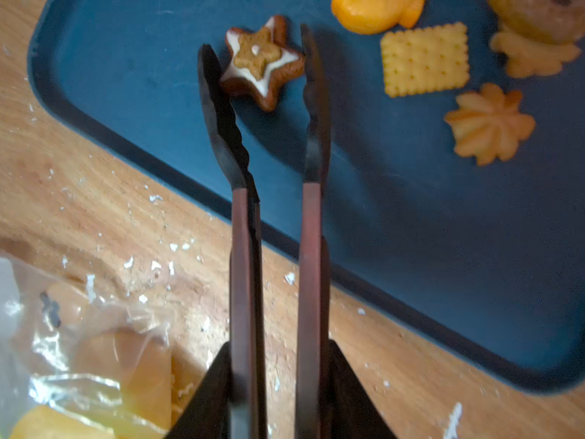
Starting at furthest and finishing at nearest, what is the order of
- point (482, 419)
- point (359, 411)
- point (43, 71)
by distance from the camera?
point (482, 419)
point (43, 71)
point (359, 411)

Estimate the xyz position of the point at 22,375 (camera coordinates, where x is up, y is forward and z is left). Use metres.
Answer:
(-0.075, 0.121, 0.139)

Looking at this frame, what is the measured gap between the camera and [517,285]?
162mm

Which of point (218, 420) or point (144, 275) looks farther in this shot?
point (144, 275)

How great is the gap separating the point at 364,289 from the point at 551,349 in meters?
0.122

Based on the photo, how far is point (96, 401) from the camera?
125 mm

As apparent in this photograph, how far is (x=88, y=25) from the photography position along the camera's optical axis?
14.8 cm

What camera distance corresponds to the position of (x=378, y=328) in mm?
166

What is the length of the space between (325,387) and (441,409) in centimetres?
14.3

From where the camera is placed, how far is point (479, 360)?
0.157 metres

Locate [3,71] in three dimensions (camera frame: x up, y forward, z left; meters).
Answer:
(0.093, 0.153, 0.195)

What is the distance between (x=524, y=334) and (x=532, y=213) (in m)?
0.072

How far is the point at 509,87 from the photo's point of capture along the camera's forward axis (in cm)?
15.5

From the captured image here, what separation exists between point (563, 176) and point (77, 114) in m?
0.307

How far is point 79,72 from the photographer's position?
0.150 meters

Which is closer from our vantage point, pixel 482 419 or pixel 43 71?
pixel 43 71

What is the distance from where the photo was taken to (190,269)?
0.531ft
